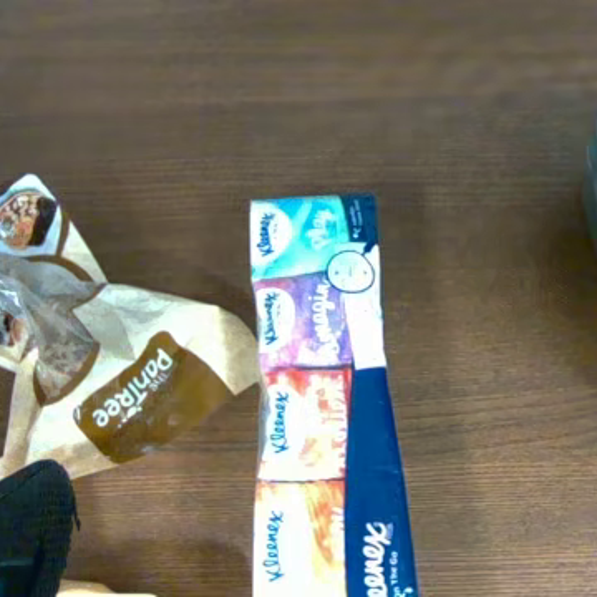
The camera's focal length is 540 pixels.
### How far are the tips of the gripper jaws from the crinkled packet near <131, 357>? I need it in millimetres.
232 mm

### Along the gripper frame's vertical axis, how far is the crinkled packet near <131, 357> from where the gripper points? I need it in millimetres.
down 85 mm

